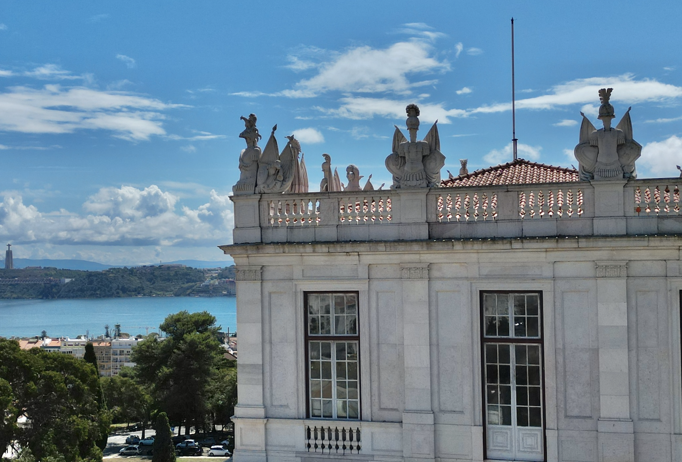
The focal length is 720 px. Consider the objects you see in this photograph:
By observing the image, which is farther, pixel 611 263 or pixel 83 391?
pixel 83 391

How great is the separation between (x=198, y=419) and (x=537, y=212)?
56767mm

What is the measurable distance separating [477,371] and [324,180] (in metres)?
5.53

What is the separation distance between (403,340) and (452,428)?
1803 millimetres

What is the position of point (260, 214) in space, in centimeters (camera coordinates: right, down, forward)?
(-161, -32, 1427)

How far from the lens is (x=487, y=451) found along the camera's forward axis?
1318 cm

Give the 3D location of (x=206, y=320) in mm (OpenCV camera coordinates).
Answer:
(-12890, 8603, 67808)

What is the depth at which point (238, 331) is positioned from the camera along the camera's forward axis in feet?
46.7

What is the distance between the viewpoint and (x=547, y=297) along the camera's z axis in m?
13.1

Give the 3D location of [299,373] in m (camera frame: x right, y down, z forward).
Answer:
(-0.82, 2.79, 13.94)

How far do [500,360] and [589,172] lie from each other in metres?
3.73

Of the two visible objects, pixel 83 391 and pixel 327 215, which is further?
pixel 83 391

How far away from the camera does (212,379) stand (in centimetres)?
6402

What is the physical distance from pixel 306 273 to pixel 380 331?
1.81 metres

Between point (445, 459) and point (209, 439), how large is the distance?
55.8 m

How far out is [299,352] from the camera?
14.0 meters

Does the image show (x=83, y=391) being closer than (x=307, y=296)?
No

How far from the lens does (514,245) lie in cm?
1307

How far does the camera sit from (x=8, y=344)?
28147mm

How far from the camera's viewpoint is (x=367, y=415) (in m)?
13.6

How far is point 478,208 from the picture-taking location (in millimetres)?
13482
